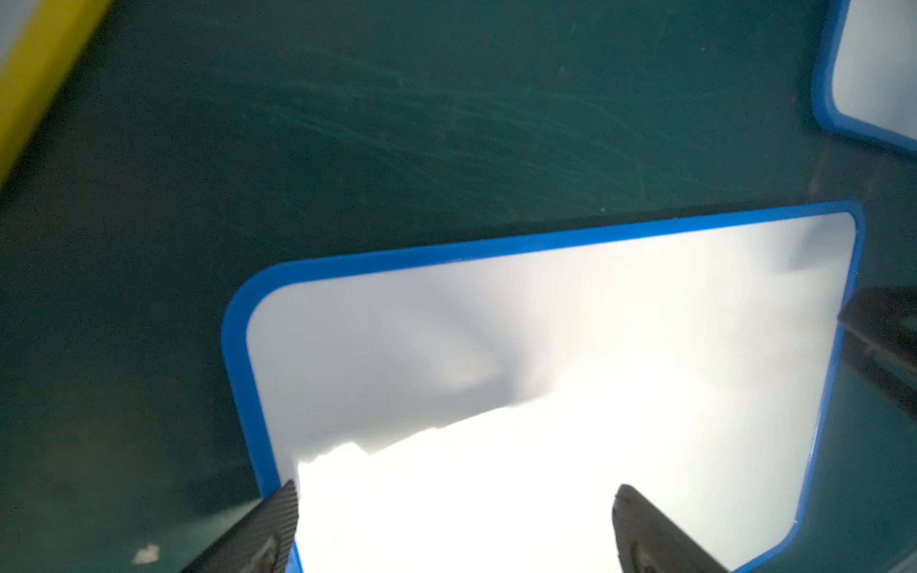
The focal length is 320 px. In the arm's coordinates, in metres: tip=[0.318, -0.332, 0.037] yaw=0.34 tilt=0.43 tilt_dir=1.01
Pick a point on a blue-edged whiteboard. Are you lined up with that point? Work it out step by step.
Blue-edged whiteboard: at (463, 385)
Where the gripper would land: (431, 437)
Gap right in the picture ≈ 0.013 m
Gap up in the picture ≈ 0.018 m
Picture right, in the arm's axes = (cos(yaw), sin(yaw)) = (cos(0.34), sin(0.34)) = (0.943, 0.333)
Picture up, in the arm's axes = (-sin(yaw), cos(yaw)) = (-0.333, 0.943)
Move = gap right × picture right + gap up × picture up = 0.013 × (0.943, 0.333) + 0.018 × (-0.333, 0.943) = (0.006, 0.021) m
New position = tip + move = (0.318, -0.332) + (0.006, 0.021) = (0.324, -0.311) m
Length of the move = √(0.006² + 0.021²) = 0.022 m
Lined up (within 0.02 m)? 0.022 ≥ 0.02, so no
